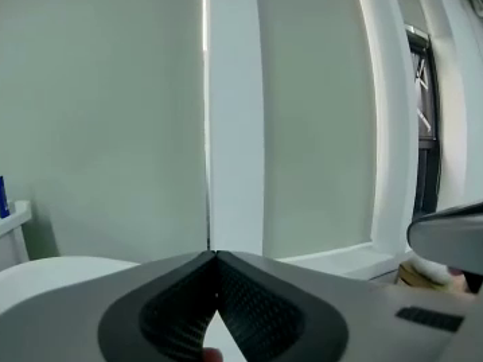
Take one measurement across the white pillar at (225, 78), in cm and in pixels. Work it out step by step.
Actual span ≈ 23.3 cm
Edges: (205, 78), (263, 78)
Span in the image = 263 - 205 = 58 px
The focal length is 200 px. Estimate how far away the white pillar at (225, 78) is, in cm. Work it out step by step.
Depth = focal length * actual span / span in the image = 200 * 23.3 / 58 = 80.3 cm
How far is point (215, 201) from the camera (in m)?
0.780
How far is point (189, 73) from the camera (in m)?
0.887
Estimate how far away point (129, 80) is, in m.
0.861
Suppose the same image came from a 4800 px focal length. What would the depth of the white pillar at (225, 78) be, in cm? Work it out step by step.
Depth = focal length * actual span / span in the image = 4800 * 23.3 / 58 = 1928.3 cm
